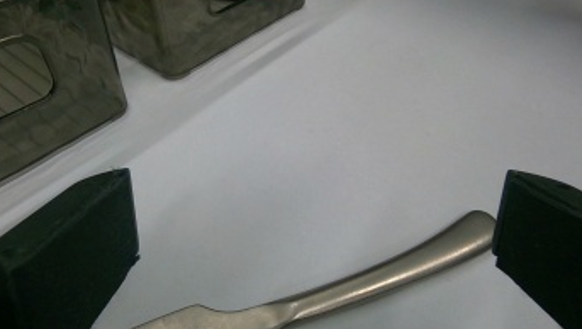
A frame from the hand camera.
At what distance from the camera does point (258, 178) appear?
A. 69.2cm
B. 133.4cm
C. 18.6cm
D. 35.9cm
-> C.
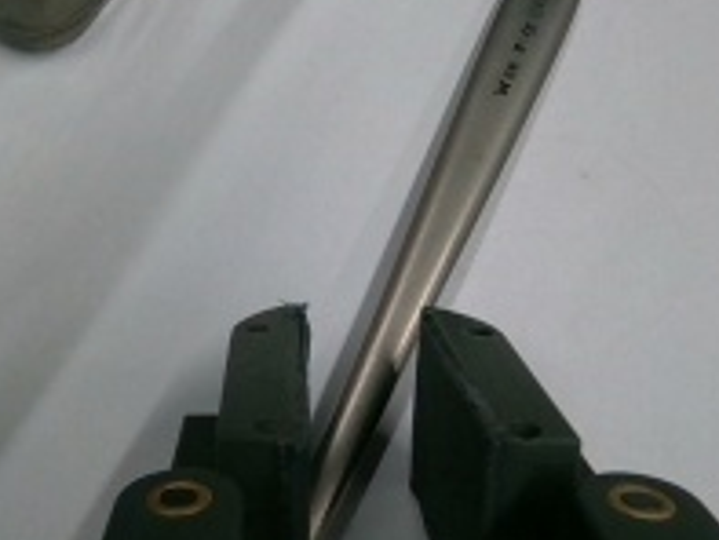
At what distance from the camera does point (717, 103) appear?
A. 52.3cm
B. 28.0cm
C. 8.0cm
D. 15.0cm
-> D.
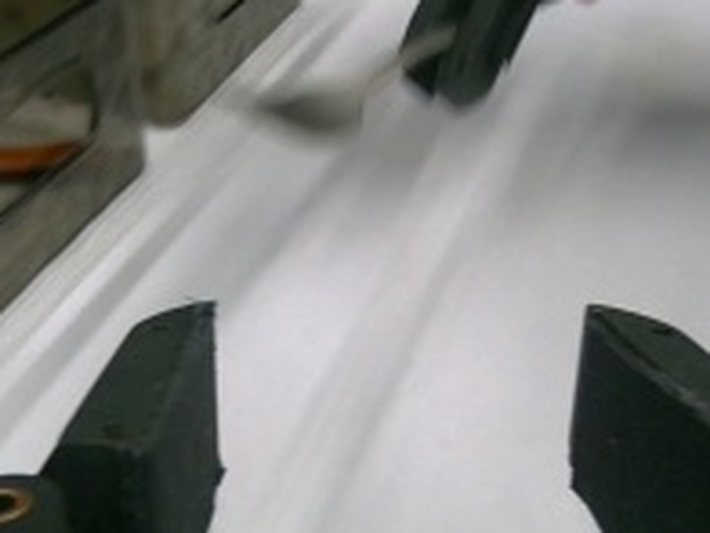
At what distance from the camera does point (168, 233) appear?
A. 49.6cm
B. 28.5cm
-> B.
